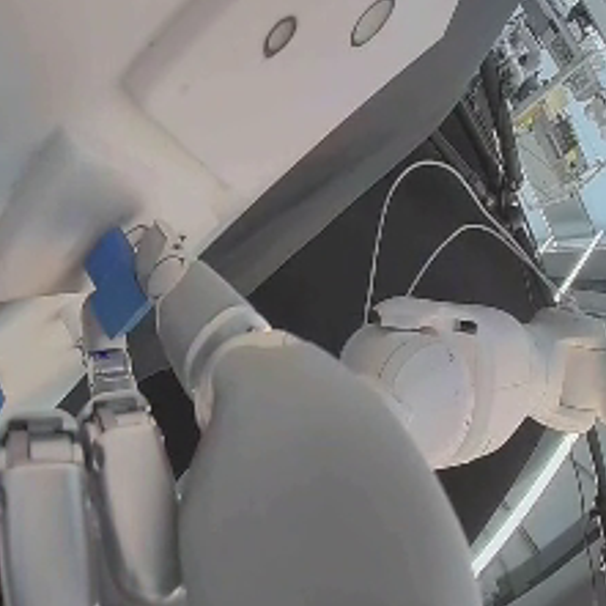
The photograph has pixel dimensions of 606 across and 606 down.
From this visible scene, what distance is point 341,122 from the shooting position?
8.84 inches

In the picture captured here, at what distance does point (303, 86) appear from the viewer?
0.143 meters

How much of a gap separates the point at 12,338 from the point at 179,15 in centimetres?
12.8

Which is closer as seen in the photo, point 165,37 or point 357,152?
point 165,37

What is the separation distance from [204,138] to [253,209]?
0.138 metres

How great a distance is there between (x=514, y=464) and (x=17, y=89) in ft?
5.322

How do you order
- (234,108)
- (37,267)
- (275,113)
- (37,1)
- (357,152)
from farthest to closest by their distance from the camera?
(357,152)
(275,113)
(234,108)
(37,267)
(37,1)

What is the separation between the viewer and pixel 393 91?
263 millimetres

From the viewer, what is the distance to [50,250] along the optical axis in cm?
9.6

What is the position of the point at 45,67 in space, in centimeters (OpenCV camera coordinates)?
(-4.9, -4.2, 5.8)

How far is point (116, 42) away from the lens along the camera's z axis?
2.74 inches

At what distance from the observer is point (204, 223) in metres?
0.184

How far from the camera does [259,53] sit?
0.340 feet

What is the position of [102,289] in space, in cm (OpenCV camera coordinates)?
(-6.4, -0.5, 10.8)

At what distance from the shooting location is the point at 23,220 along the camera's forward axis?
0.078 metres

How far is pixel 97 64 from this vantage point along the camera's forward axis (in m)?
0.070

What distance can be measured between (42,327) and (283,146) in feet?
0.458

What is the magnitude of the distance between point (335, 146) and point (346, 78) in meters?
0.106

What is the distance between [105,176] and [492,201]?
729 millimetres

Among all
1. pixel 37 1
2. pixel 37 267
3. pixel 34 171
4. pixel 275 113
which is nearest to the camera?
pixel 37 1

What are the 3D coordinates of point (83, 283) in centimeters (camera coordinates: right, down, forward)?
(-8.5, -0.9, 12.8)

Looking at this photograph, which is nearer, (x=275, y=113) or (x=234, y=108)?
(x=234, y=108)
